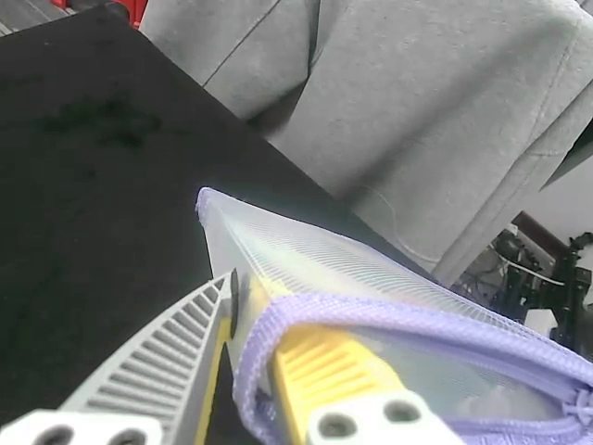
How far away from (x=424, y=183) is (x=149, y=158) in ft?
1.29

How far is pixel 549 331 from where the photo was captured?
5.534 feet

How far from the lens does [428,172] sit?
60.5 cm

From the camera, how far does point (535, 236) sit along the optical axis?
2.32m

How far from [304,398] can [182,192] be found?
1.109 feet

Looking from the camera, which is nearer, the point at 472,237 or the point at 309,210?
the point at 309,210

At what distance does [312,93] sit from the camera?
0.59 metres

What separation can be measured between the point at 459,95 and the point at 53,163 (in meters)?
0.45

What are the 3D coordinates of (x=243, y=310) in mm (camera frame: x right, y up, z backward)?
(-14, -31, -139)

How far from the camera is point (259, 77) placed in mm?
614

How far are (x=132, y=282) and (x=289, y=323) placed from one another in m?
0.27

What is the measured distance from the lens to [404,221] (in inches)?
26.07

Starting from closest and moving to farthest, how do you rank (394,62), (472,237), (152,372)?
(152,372) < (394,62) < (472,237)

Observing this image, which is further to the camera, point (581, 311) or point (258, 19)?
point (581, 311)

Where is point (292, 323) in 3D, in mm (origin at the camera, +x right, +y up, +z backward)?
(1, -26, -103)

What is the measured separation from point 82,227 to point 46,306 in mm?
70

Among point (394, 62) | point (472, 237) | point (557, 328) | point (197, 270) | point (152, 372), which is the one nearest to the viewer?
point (152, 372)

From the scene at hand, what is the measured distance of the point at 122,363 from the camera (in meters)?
0.09

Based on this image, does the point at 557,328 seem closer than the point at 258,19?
No

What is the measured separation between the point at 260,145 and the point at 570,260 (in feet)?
7.61

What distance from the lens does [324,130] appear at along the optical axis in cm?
60.5

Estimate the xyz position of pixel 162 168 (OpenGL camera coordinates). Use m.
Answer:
(-0.121, 0.048, -0.411)

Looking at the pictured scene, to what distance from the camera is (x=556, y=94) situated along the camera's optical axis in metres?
0.48
